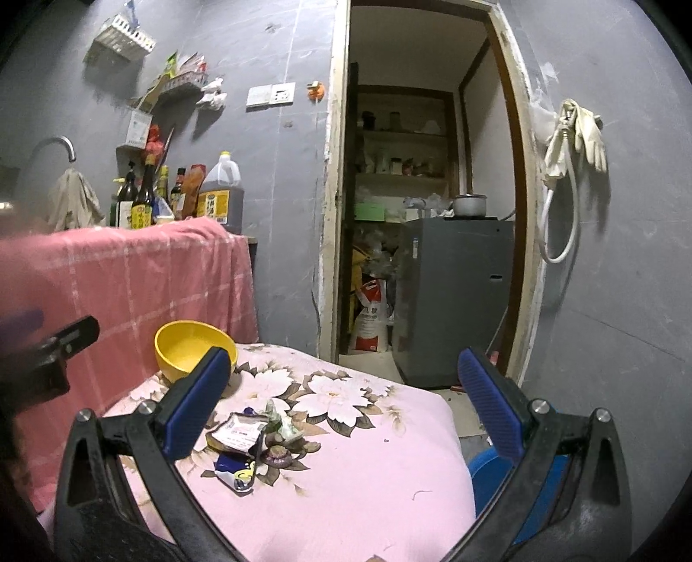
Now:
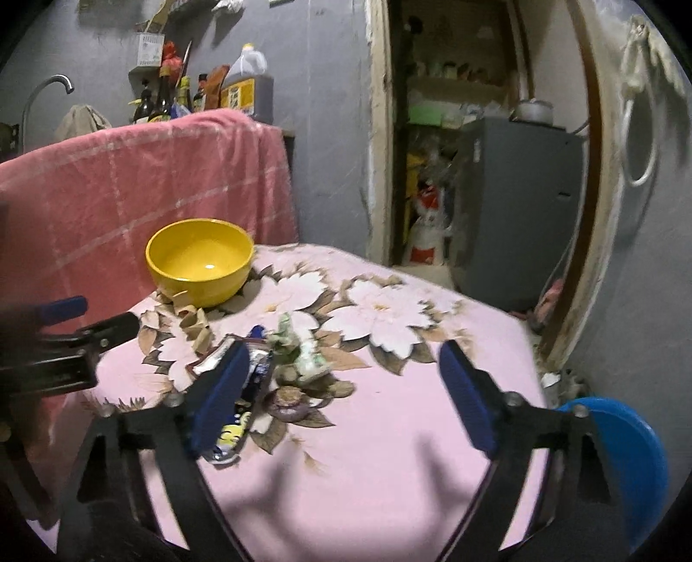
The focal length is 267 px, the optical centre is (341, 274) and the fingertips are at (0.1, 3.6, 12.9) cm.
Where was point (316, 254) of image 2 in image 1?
[281, 354]
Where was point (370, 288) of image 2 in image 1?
[324, 381]
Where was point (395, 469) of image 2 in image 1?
[354, 491]
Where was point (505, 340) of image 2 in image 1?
[427, 410]
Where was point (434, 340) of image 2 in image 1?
[371, 413]
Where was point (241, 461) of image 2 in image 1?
[254, 491]
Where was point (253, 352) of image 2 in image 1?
[248, 424]
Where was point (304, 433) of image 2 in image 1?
[291, 474]
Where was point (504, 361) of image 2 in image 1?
[425, 424]
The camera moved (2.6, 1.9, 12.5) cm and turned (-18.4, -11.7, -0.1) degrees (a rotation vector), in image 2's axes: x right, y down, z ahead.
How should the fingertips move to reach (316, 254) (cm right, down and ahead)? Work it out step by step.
Match in image 1: (281, 354)
Lens distortion: too large to triangulate
Depth ≈ 38.6 cm
Right of the camera = (x - centre x) · depth / focal length = (316 - 341) · 38.6 / 267 = -3.6 cm
Down from the camera = (y - centre y) · depth / focal length = (254 - 274) · 38.6 / 267 = -2.9 cm
Offset = (right, down, depth) - fingertips = (-3.6, -2.9, 38.6) - (0.1, 3.6, 12.9) = (-3.7, -6.5, 25.7) cm
Between the fingers? no
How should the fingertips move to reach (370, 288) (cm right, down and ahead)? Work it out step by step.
Match in image 1: (324, 381)
Lens distortion: small
Without the rotation = (324, 381) rotated by (18.4, 11.7, 0.1) degrees = (378, 290)
Shift in x = 378 - 370 = 8 px, too small to triangulate
Depth ≈ 30.2 cm
Right of the camera = (x - centre x) · depth / focal length = (370 - 341) · 30.2 / 267 = 3.3 cm
Down from the camera = (y - centre y) · depth / focal length = (288 - 274) · 30.2 / 267 = 1.6 cm
Offset = (right, down, depth) - fingertips = (3.3, 1.6, 30.2) - (0.1, 3.6, 12.9) = (3.2, -2.0, 17.3) cm
Between the fingers? no
